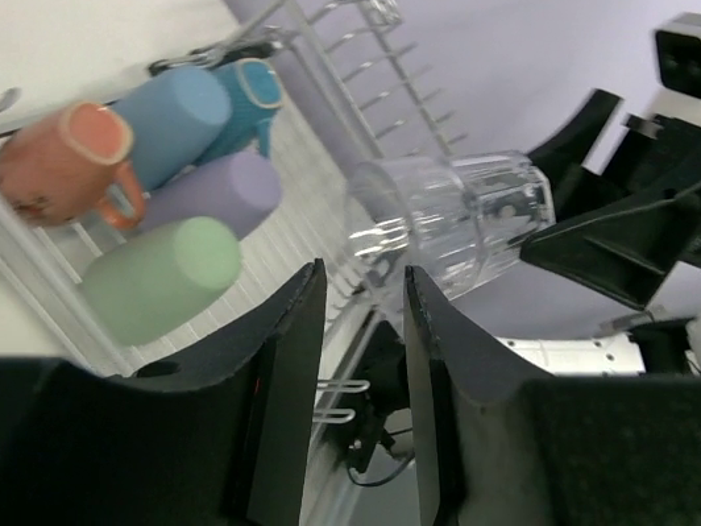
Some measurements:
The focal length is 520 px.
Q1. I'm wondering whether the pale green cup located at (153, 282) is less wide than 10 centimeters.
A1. Yes

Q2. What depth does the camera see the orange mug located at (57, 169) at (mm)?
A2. 324

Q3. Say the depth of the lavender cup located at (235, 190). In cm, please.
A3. 38.9

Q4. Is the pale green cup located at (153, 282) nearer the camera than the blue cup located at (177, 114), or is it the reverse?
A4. pale green cup

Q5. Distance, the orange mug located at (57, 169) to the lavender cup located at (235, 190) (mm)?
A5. 115

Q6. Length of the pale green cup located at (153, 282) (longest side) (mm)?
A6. 107

